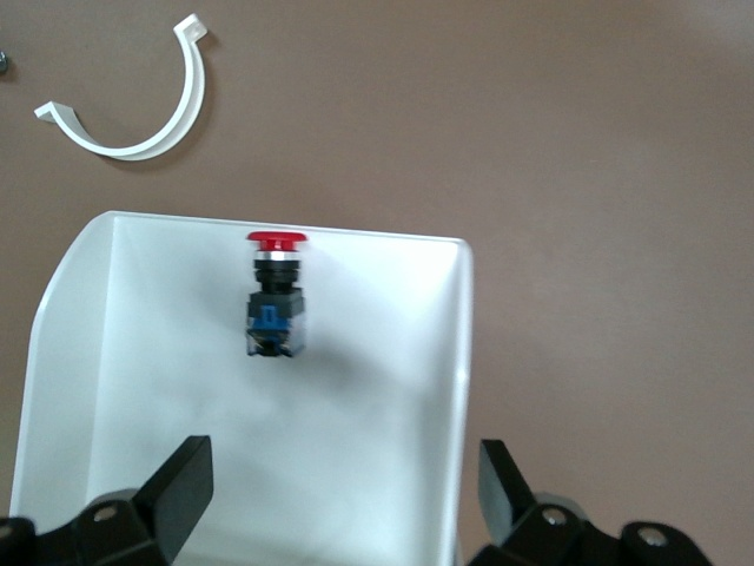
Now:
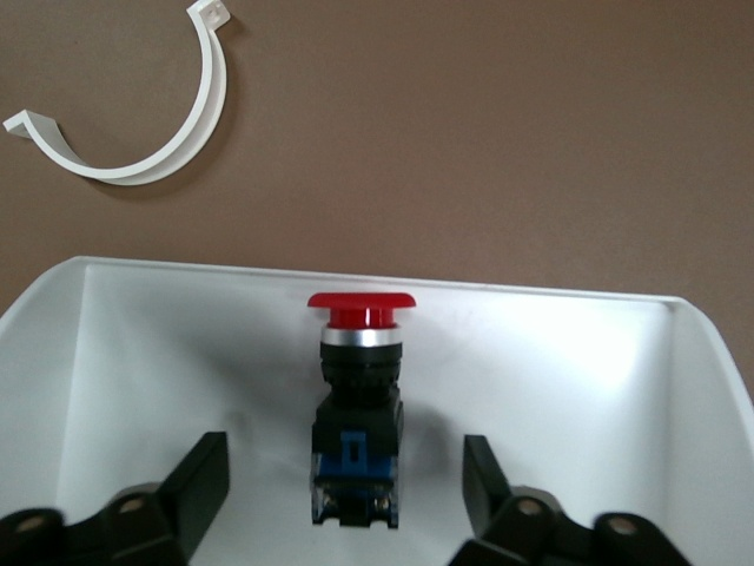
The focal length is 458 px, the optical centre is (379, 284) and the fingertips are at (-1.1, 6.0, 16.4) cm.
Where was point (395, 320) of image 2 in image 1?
[296, 247]
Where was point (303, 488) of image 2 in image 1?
[243, 337]
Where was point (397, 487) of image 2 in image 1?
[292, 336]
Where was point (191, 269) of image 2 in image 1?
[182, 220]
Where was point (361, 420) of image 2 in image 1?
[273, 299]
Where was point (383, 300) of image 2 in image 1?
[288, 235]
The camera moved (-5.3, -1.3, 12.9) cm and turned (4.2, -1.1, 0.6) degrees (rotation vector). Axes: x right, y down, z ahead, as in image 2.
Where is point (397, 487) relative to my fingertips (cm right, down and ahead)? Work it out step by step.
In image 1: (292, 336)
Lens distortion: small
With the camera's turn undone = (292, 336) rotated by (-4.2, 1.1, -0.6) degrees = (301, 371)
Parallax in y = 371 - 487 = -116 px
Pixels from centre = 371 - 284 = 87 px
Depth = (focal length · move down - pixels from centre · move ahead) / parallax = (458 · (-1.3) - 87 · 12.9) / (-116) = (-595.4 - 1122.3) / (-116) = -1717.7 / (-116) = 14.8 cm
Right of the camera = (x - centre x) · depth / focal length = (397 - 379) · 14.8 / 458 = 0.6 cm
Down from the camera = (y - centre y) · depth / focal length = (487 - 284) · 14.8 / 458 = 6.6 cm
From the fingertips = (right, down, depth) - fingertips = (0.6, 6.6, 14.8) - (-1.1, 6.0, 16.4) = (1.7, 0.6, -1.6) cm
Would closing now pinch that exact spot? yes
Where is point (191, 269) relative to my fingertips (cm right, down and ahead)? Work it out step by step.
In image 1: (182, 220)
Lens distortion: small
With the camera's turn undone = (182, 220) rotated by (-4.2, 1.1, -0.6) degrees = (193, 256)
Parallax in y = 256 - 269 = -13 px
Pixels from centre = 256 - 284 = -28 px
Depth = (focal length · move down - pixels from centre · move ahead) / parallax = (458 · (-1.3) - (-28) · 12.9) / (-13) = (-595.4 - (-361.2)) / (-13) = -234.2 / (-13) = 18.0 cm
Right of the camera = (x - centre x) · depth / focal length = (191 - 379) · 18.0 / 458 = -7.4 cm
Down from the camera = (y - centre y) · depth / focal length = (269 - 284) · 18.0 / 458 = -0.6 cm
From the fingertips = (right, down, depth) - fingertips = (-7.4, -0.6, 18.0) - (-1.1, 6.0, 16.4) = (-6.3, -6.6, 1.6) cm
Would closing now pinch that exact spot? no
